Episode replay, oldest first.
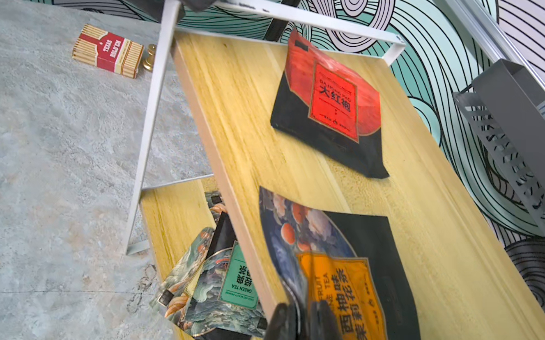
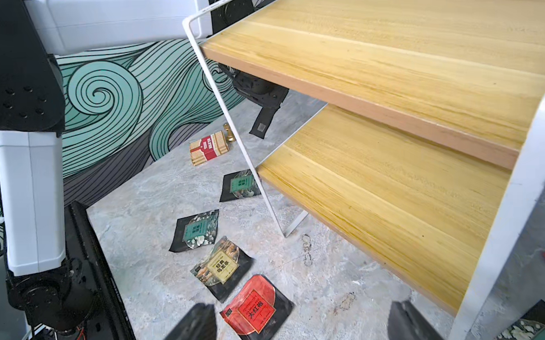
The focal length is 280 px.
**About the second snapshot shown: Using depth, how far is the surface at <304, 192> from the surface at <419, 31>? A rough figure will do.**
~205 millimetres.

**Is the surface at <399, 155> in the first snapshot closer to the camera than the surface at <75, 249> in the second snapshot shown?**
Yes.

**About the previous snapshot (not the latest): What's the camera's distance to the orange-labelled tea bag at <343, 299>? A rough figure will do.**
~114 millimetres.

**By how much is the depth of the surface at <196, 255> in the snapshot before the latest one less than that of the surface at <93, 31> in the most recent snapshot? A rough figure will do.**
60 millimetres.

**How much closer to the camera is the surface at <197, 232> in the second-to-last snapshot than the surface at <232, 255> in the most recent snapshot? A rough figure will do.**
227 millimetres.

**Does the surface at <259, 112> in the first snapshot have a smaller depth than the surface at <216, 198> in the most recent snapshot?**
Yes.

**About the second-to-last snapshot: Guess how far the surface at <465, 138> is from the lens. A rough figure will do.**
~445 millimetres.

